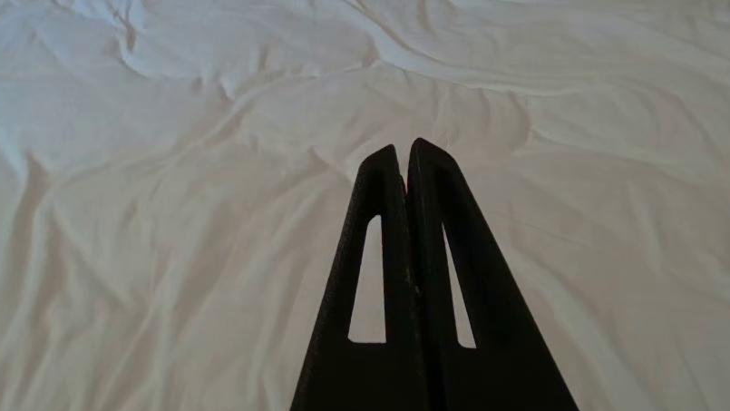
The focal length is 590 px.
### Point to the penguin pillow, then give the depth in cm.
Not in view.

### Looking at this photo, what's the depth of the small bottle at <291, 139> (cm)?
Small bottle not visible.

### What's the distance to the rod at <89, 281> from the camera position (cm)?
Rod not found.

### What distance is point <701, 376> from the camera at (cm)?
39.2 cm.

